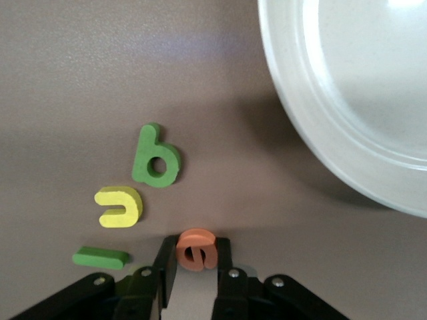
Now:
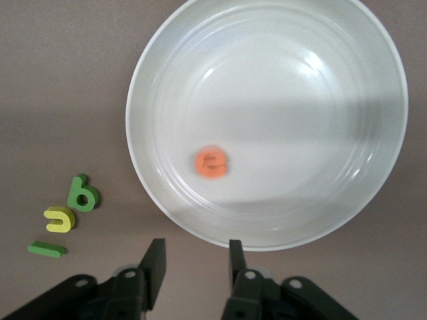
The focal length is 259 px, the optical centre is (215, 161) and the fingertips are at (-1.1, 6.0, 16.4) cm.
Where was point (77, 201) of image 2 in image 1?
[148, 170]
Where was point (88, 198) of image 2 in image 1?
[167, 162]
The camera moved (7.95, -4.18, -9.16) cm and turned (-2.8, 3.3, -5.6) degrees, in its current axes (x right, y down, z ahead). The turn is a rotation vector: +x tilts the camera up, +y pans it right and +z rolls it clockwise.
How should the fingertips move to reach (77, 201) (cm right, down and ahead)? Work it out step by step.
Match in image 1: (148, 170)
Lens distortion: small
With the camera's turn undone = (148, 170) rotated by (2.8, -3.3, 5.6) degrees = (132, 150)
Shift in x = 132 − 77 = 55 px
Pixels from centre = 132 − 215 = -83 px
Depth = (focal length × move right − pixels from centre × move ahead) / shift = (259 × 7.95 − (-83) × (-9.16)) / 55 = (2059.05 − 760.28) / 55 = 1298.77 / 55 = 23.6 cm
Right of the camera = (x − centre x) × depth / focal length = (77 − 215) × 23.6 / 259 = -12.6 cm
Down from the camera = (y − centre y) × depth / focal length = (201 − 161) × 23.6 / 259 = 3.6 cm
From the fingertips = (right, down, depth) − fingertips = (-12.6, 3.6, 23.6) − (-1.1, 6.0, 16.4) = (-11.5, -2.4, 7.2) cm
Between the fingers? no
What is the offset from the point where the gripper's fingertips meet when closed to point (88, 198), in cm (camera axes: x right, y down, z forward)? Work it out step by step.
Match in image 1: (167, 162)
Lens distortion: small
With the camera's turn undone = (167, 162) rotated by (2.8, -3.3, 5.6) degrees = (152, 144)
Shift in x = 152 − 88 = 64 px
Pixels from centre = 152 − 215 = -63 px
Depth = (focal length × move right − pixels from centre × move ahead) / shift = (259 × 7.95 − (-63) × (-9.16)) / 64 = (2059.05 − 577.08) / 64 = 1481.97 / 64 = 23.2 cm
Right of the camera = (x − centre x) × depth / focal length = (88 − 215) × 23.2 / 259 = -11.4 cm
Down from the camera = (y − centre y) × depth / focal length = (198 − 161) × 23.2 / 259 = 3.3 cm
From the fingertips = (right, down, depth) − fingertips = (-11.4, 3.3, 23.2) − (-1.1, 6.0, 16.4) = (-10.3, -2.7, 6.8) cm
Between the fingers? no
